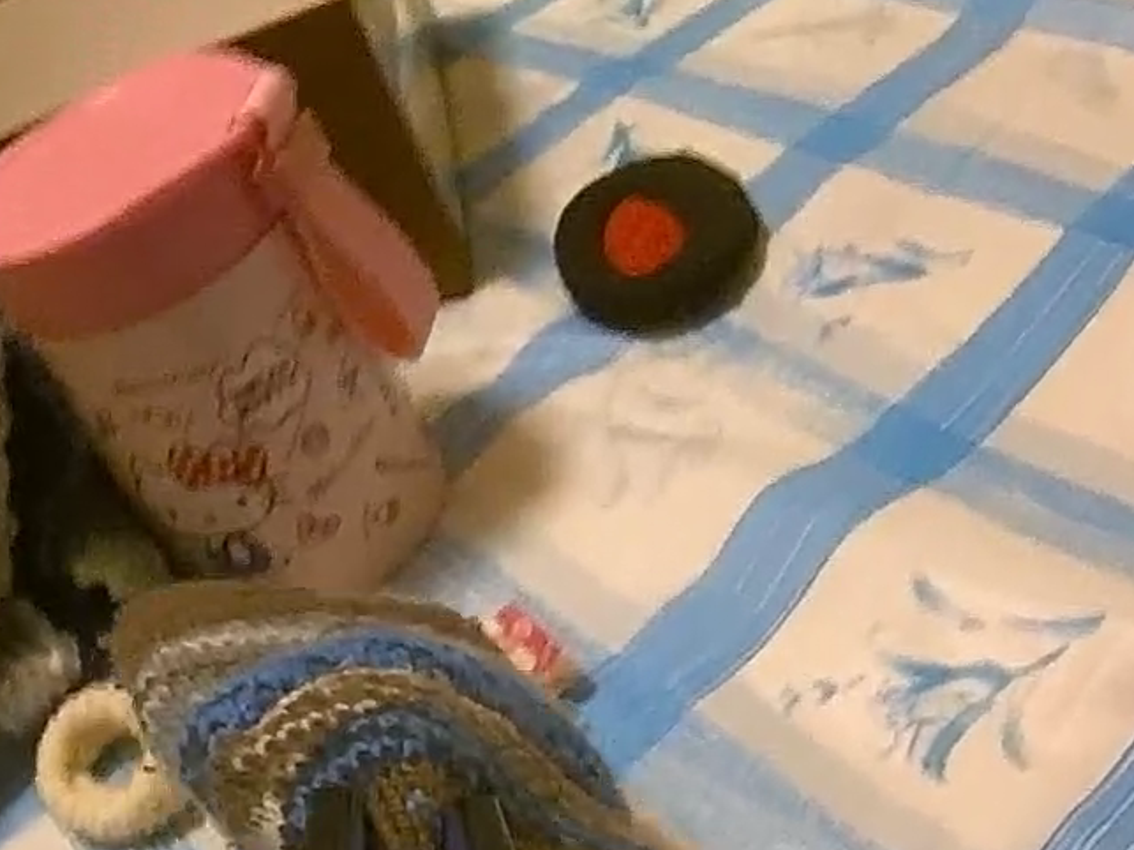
### Under the rule 'ignore the pink-lidded cup unless it is the nearer of it and the striped knit sock near (272, 702) to the lens', is the pink-lidded cup ignored?
a: yes
b: no
a

### To protect a centred gripper from the striped knit sock near (272, 702), on which side should a bumper pad go, right or left?
a: left
b: right
a

### Advising a photographer using on-camera flash on two matching objects: which risks being overexposed, the striped knit sock near (272, 702) or the pink-lidded cup?
a: the pink-lidded cup
b: the striped knit sock
b

### Turn the image upside down: which of the pink-lidded cup or the striped knit sock near (272, 702) would now appear higher?
a: the striped knit sock
b: the pink-lidded cup
a

